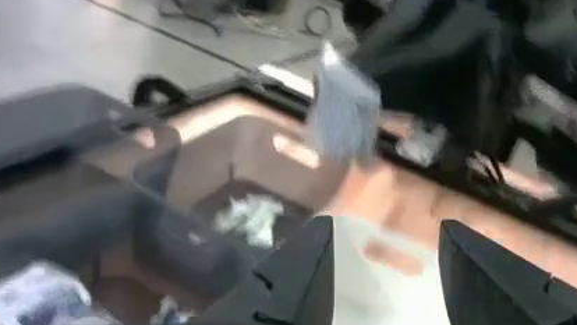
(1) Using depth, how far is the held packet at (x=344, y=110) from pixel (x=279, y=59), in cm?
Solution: 362.6 centimeters
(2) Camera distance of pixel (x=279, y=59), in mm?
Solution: 3710 millimeters
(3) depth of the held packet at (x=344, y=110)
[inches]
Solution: 7.0 inches
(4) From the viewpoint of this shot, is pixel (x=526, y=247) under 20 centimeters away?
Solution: no
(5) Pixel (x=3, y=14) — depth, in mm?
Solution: 3072 millimeters
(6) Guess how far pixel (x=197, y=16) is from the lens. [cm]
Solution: 397.8 centimeters
